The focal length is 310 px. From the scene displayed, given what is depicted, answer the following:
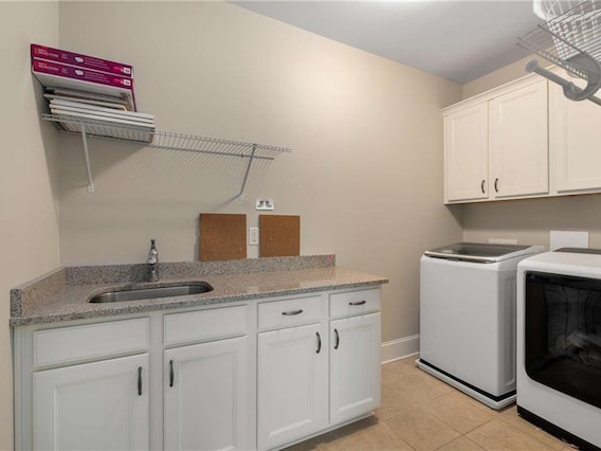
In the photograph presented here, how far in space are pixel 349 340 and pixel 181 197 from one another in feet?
4.34

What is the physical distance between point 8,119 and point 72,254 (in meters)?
0.80

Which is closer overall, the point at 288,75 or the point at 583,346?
the point at 583,346

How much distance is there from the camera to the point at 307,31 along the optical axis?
228 centimetres

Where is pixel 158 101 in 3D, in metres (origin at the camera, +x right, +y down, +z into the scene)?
(-0.84, -0.74, 1.87)

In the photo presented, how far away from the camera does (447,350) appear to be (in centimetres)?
225

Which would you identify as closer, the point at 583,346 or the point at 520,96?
the point at 583,346

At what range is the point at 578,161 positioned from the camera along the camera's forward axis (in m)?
1.91

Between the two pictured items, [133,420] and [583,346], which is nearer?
[133,420]

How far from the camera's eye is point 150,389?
1.33m

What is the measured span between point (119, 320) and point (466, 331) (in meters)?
2.10

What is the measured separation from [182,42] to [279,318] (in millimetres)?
1752

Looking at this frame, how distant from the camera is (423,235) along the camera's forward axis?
9.17ft

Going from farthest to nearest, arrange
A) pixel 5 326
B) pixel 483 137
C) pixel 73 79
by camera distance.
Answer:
pixel 483 137, pixel 73 79, pixel 5 326

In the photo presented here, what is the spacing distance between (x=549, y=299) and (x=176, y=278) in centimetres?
218

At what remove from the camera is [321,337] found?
5.43 ft

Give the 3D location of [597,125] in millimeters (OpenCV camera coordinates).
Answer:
(1845, -621, 1816)

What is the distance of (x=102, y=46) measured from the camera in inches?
69.1

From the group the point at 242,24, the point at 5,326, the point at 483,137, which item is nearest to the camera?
the point at 5,326

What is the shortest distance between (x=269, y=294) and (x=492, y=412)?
1656 mm

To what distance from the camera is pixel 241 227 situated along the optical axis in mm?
2045

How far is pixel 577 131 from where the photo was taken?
6.27 feet

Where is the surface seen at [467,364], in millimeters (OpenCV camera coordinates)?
(1173, 978, 2098)
